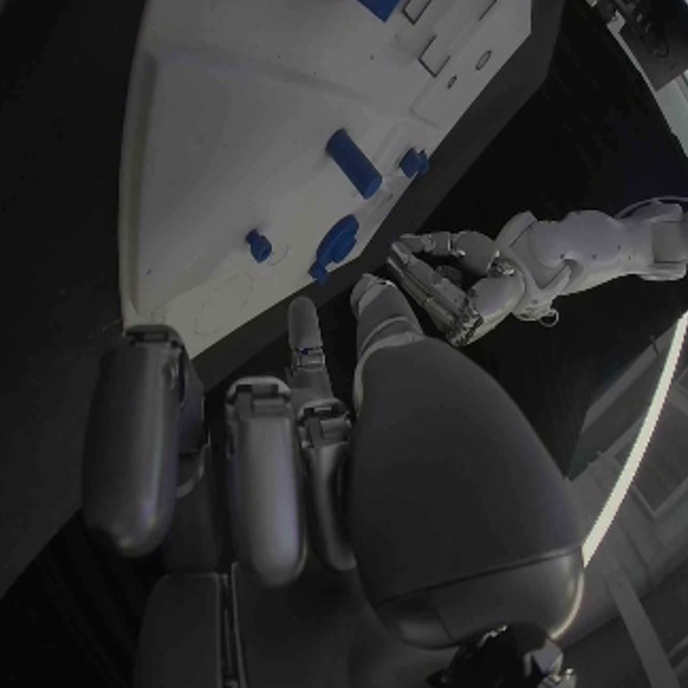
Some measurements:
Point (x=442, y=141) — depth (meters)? Looks like 0.348 meters.
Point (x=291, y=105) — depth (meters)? Looks like 0.118 meters.
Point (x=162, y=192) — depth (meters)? Looks like 0.096 meters.
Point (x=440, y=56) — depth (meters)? Looks like 0.148 meters.
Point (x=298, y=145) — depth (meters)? Looks like 0.143 meters.
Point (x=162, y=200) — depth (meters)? Looks like 0.099 meters.
